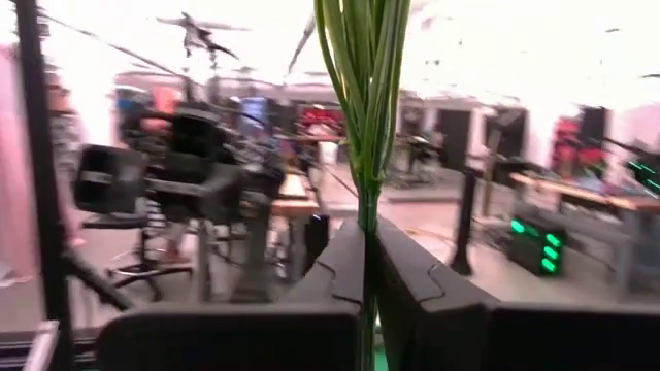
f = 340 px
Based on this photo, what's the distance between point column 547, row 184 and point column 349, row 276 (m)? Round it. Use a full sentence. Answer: Between point column 547, row 184 and point column 349, row 276, the distance is 3.8 meters.
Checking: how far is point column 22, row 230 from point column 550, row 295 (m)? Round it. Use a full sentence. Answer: The estimated distance from point column 550, row 295 to point column 22, row 230 is 4.2 meters.
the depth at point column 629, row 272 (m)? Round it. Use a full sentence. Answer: By my estimate, point column 629, row 272 is 2.7 meters from the camera.
